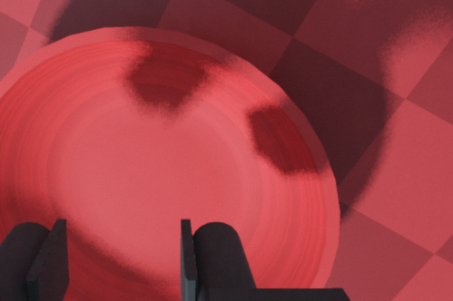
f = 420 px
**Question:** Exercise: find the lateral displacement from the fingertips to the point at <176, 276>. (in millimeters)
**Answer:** 14 millimeters to the right

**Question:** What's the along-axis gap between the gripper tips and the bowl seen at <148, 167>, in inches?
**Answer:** roughly 1.2 inches

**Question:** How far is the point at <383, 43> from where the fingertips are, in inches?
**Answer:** roughly 3.4 inches

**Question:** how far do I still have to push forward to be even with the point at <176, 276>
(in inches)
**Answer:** roughly 1.1 inches

